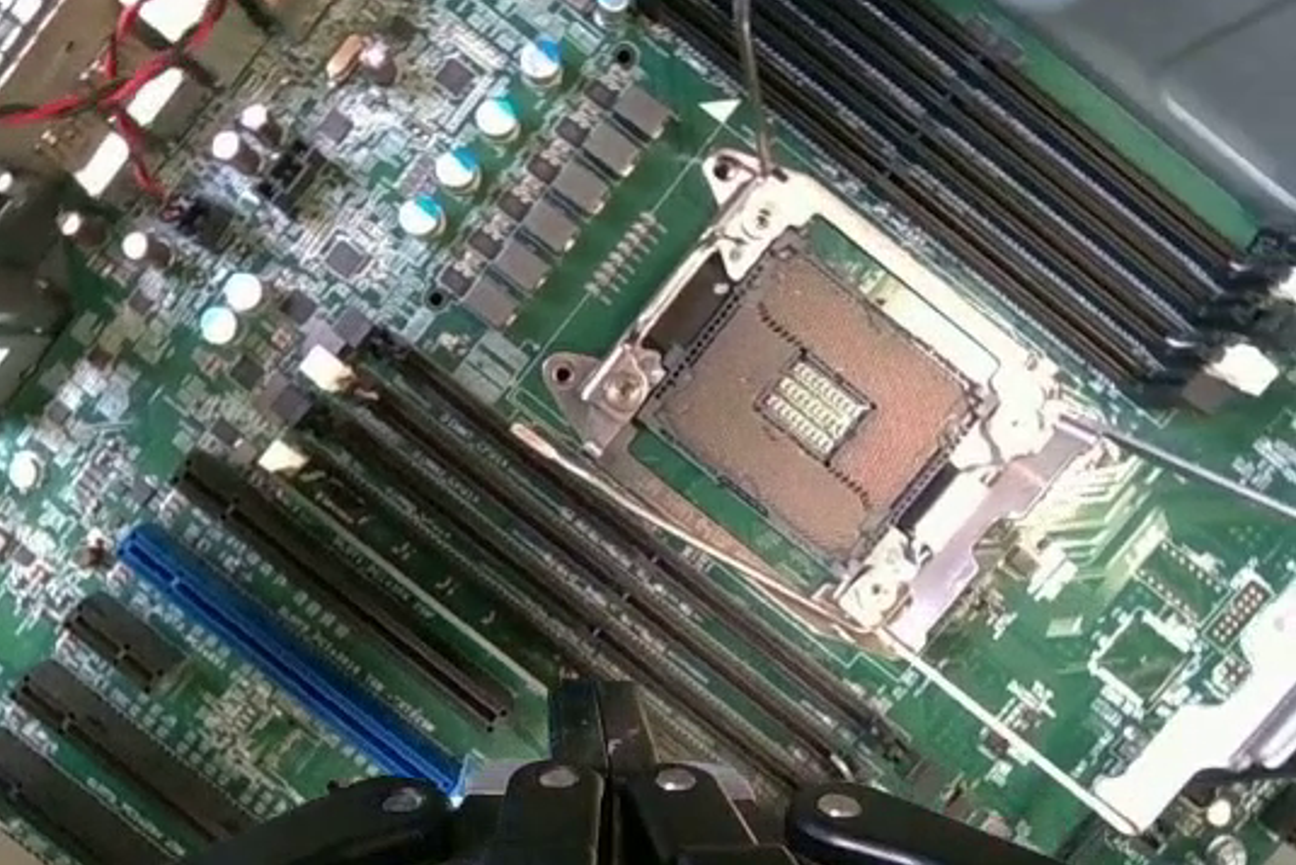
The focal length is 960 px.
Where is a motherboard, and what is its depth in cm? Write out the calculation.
Location: (478, 214)
Endpoints: (13, 406), (1282, 368)
Size in the image = sqrt((1282 - 13)**2 + (406 - 368)**2) = 1270 px
Physical size ~ 26.8 cm
Distance = focal length * physical size / size in the image = 960 * 26.8 / 1270 = 20.3 cm
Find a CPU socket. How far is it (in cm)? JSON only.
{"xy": [817, 403], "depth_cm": 20.8}
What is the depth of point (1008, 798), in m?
0.211
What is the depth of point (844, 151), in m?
0.201
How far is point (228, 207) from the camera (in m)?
0.212
